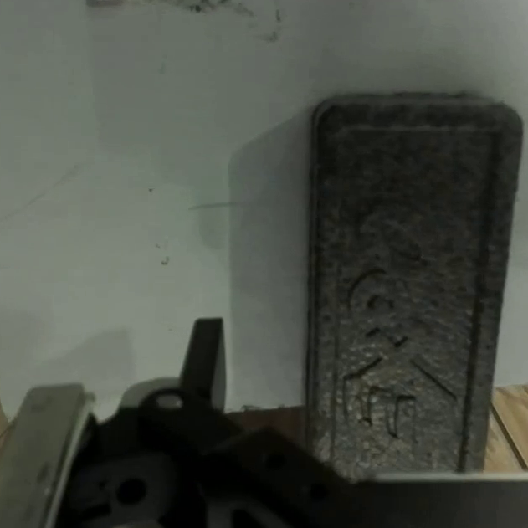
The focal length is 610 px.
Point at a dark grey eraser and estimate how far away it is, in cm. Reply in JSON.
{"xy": [412, 269], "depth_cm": 17.2}
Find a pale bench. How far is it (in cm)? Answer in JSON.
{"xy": [123, 185], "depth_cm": 18.8}
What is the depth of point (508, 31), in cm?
16.7
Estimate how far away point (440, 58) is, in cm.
17.0
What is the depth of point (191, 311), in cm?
19.7
